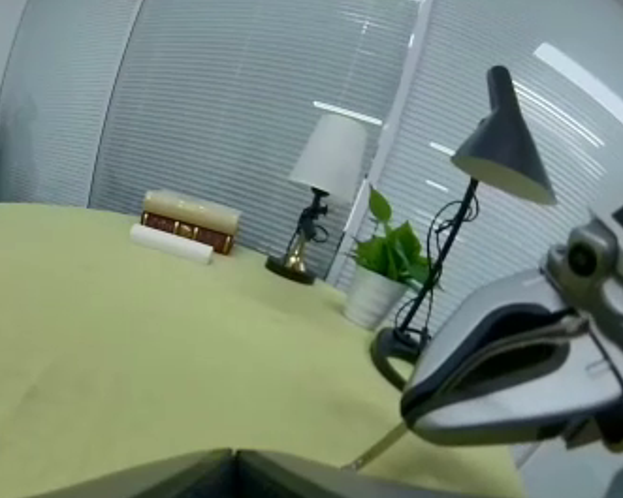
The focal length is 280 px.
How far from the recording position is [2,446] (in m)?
0.061

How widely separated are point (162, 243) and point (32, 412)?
41.7 cm

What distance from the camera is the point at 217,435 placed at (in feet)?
0.474

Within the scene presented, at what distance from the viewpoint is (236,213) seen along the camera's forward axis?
2.151ft

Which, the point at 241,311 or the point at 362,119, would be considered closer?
the point at 241,311

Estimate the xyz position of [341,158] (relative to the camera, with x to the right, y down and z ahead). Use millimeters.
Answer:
(67, -193, 631)

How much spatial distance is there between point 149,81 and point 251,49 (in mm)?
416

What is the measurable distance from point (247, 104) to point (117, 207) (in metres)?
0.660

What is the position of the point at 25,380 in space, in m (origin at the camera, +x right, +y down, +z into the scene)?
(-0.171, 0.075, 0.103)

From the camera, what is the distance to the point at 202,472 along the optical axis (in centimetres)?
6.6

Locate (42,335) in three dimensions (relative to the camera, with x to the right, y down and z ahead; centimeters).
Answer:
(-20.1, 5.9, 14.5)

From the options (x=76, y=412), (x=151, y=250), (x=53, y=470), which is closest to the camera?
(x=53, y=470)

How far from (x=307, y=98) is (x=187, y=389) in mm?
955

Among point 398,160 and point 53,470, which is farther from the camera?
point 398,160

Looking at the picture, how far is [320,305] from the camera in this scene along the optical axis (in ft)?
1.769

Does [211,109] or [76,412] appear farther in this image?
[211,109]

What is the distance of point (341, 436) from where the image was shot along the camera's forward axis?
0.641 ft

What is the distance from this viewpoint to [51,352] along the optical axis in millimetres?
136

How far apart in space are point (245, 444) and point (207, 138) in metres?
1.011

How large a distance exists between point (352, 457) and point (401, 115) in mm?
947

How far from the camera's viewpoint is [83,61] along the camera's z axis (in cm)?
97.1

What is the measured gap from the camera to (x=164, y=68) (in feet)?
3.106

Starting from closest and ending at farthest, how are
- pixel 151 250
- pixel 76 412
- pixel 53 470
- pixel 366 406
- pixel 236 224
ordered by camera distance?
1. pixel 53 470
2. pixel 76 412
3. pixel 366 406
4. pixel 151 250
5. pixel 236 224
